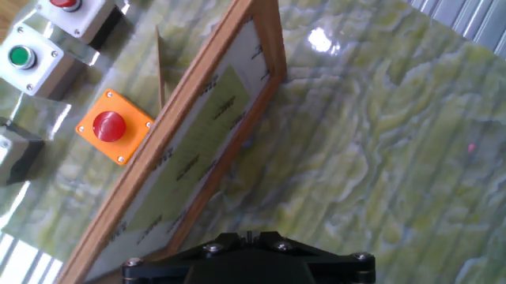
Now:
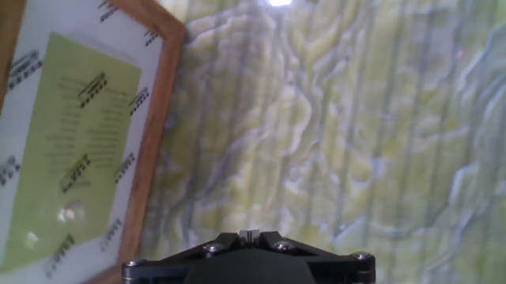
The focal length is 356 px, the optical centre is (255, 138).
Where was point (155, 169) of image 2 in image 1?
[220, 176]
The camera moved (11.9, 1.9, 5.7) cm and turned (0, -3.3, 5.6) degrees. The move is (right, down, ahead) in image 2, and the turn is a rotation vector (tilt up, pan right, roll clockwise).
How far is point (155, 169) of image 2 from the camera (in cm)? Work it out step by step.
In image 1: (220, 176)
Lens distortion: small
Without the rotation = (220, 176) rotated by (0, 3.3, -5.6) degrees = (244, 178)
Disparity in x = 244 - 155 = 89 px
Pixels from centre = 244 - 255 = -11 px
Depth = (focal length * move right - pixels from centre * move ahead) / disparity = (356 * 11.9 - (-11) * 5.7) / 89 = (4236.4 - (-62.7)) / 89 = 4299.1 / 89 = 48.3 cm
